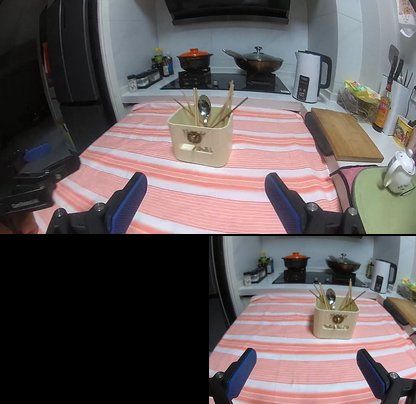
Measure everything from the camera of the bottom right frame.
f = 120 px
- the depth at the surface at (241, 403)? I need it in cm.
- ~21.4 cm
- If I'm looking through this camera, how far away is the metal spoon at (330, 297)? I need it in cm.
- ~46.0 cm
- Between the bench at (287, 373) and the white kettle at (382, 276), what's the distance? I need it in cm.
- ~82.5 cm
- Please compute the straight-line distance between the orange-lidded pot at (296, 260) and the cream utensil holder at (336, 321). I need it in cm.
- ~69.9 cm
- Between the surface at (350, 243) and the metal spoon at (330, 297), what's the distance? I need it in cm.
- ~101.1 cm
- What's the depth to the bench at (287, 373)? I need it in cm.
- ~32.1 cm
